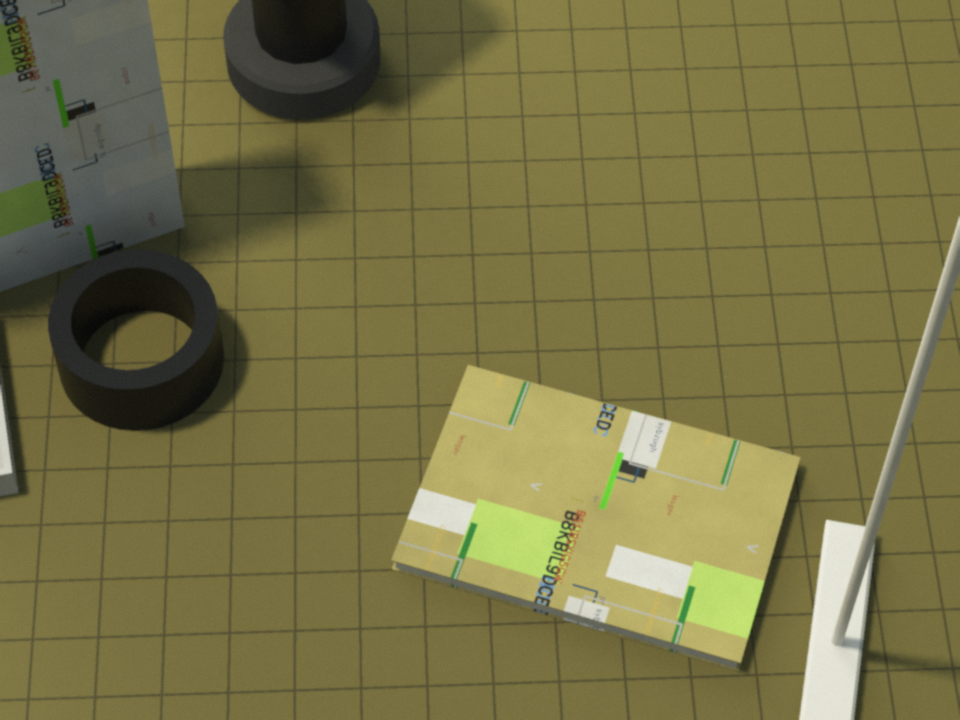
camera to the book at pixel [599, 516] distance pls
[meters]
1.39 m
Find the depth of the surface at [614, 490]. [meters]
1.40 m
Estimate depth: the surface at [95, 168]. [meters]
1.43 m
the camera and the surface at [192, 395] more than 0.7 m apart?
yes
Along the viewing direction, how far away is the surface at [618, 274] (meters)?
1.50 m
